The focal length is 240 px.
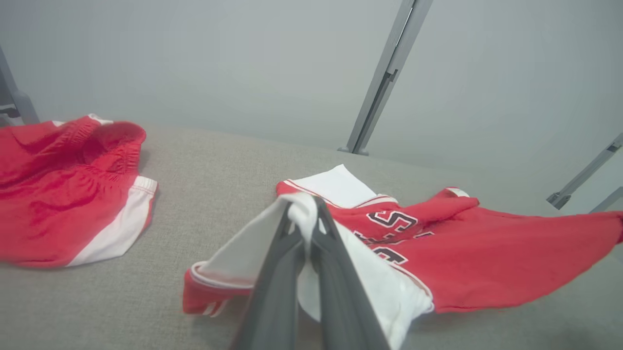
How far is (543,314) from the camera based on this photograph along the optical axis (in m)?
0.283

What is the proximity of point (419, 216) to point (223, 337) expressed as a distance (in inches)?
9.50

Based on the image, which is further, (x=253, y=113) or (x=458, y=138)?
(x=458, y=138)

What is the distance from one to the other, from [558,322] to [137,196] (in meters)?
0.514

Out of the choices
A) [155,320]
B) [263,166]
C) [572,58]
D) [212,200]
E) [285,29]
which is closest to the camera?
[155,320]

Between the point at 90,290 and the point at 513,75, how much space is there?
3.251ft

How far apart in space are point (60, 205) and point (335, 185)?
31.2 centimetres

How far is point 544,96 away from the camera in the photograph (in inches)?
28.75

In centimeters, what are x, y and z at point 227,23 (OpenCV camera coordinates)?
(-18.6, -32.7, 53.4)

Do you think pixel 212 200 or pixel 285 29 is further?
pixel 285 29

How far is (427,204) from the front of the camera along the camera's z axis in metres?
0.312

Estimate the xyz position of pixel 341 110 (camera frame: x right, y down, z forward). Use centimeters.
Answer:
(9.0, -17.1, 70.6)

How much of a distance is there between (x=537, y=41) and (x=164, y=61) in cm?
97.4

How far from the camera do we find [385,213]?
0.919ft

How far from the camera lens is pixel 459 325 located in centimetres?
24.4

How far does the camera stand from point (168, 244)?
0.234 metres

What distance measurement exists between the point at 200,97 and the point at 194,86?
0.104 feet

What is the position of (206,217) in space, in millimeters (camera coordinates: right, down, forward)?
(-117, 55, 271)

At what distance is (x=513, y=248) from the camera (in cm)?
22.0

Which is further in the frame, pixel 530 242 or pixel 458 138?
pixel 458 138

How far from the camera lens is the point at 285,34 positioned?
0.565 metres

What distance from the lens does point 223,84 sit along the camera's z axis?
0.617 metres

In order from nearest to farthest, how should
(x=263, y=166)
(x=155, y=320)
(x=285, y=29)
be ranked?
(x=155, y=320) → (x=263, y=166) → (x=285, y=29)
